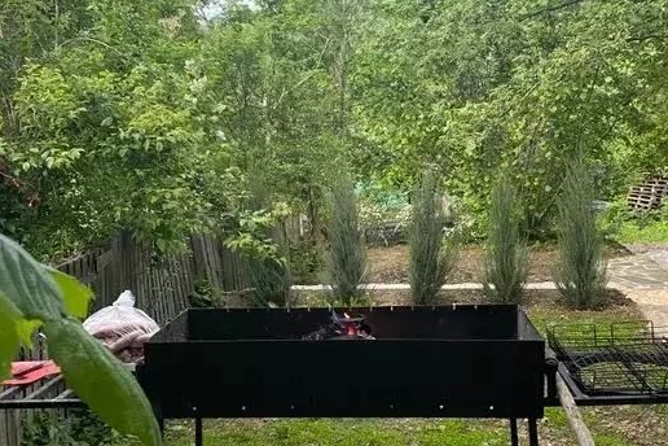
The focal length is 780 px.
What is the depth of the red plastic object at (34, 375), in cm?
172.8
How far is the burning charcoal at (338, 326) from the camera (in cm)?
183.7
